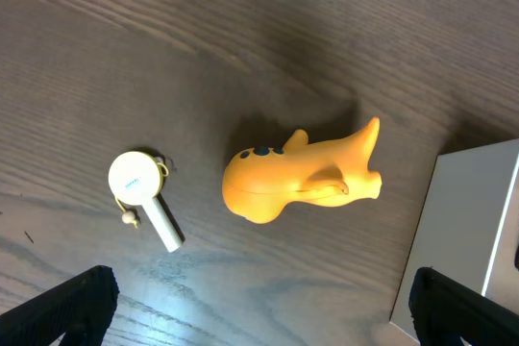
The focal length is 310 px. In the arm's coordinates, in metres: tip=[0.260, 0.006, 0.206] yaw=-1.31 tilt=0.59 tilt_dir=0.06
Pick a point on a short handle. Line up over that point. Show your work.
Short handle: at (162, 226)
Spot straight below the gripper: (228, 232)
Gap right in the image ≈ -0.062 m
Gap up in the image ≈ 0.006 m
Image right, in the arm's axes = (cos(yaw), sin(yaw)) = (cos(-1.31), sin(-1.31)) = (0.258, -0.966)
Image up, in the arm's axes = (-sin(yaw), cos(yaw)) = (0.966, 0.258)
Move = gap right × image right + gap up × image up = -0.062 × (0.258, -0.966) + 0.006 × (0.966, 0.258) = (-0.010, 0.061) m
Target = tip + move = (0.260, 0.006) + (-0.010, 0.061) = (0.250, 0.067) m
Distance to move = √((-0.010)² + 0.061²) = 0.062 m
Lined up to begin with (within 0.02 m)? 0.062 ≥ 0.02, so no
